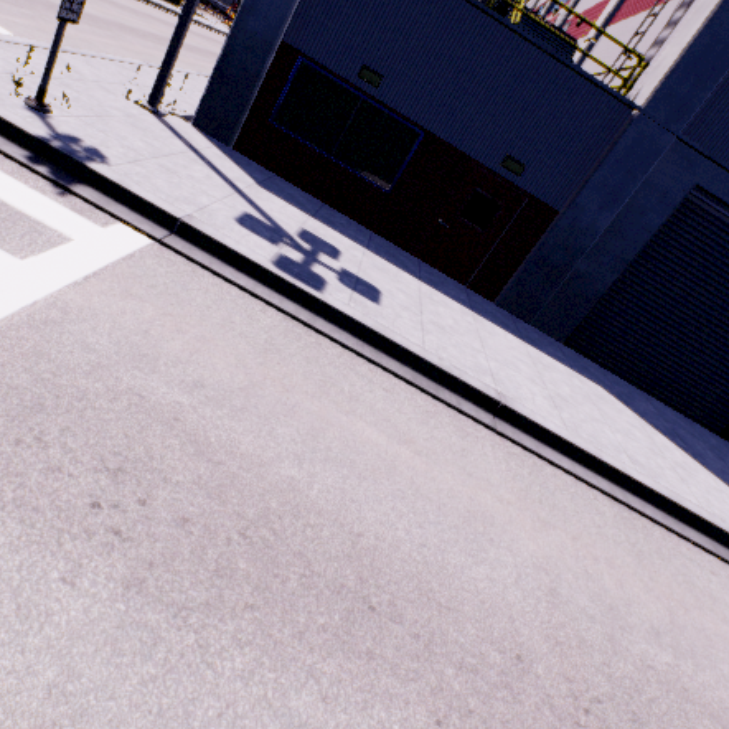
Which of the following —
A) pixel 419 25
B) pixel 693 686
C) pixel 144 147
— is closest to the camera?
pixel 693 686

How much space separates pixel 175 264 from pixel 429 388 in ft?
11.8

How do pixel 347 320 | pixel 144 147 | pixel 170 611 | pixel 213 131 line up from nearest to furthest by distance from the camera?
pixel 170 611
pixel 347 320
pixel 144 147
pixel 213 131

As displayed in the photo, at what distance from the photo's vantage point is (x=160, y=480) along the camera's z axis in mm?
3677

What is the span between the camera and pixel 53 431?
3505mm

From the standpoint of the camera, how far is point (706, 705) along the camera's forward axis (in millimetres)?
5051

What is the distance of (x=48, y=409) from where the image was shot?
3.61 metres

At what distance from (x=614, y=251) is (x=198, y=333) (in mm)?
10025

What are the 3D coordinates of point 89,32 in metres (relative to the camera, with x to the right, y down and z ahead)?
(-8.36, -10.12, 14.88)

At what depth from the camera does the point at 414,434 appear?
6.06 m

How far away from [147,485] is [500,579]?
3.11 meters

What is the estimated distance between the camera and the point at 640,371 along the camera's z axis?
13.4 m

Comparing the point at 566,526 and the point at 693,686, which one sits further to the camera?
the point at 566,526

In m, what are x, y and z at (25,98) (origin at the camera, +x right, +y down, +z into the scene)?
(-4.71, -3.71, 6.86)

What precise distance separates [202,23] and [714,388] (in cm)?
4610

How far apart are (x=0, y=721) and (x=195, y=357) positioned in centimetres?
310

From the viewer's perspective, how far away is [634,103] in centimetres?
1021

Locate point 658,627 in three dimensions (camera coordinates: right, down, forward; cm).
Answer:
(292, 258, 563)

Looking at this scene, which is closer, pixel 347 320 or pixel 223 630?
pixel 223 630

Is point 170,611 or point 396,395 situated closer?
point 170,611

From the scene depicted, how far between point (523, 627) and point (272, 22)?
11.0m

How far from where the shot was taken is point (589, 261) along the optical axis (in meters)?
12.0

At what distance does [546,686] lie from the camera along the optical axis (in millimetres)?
4162
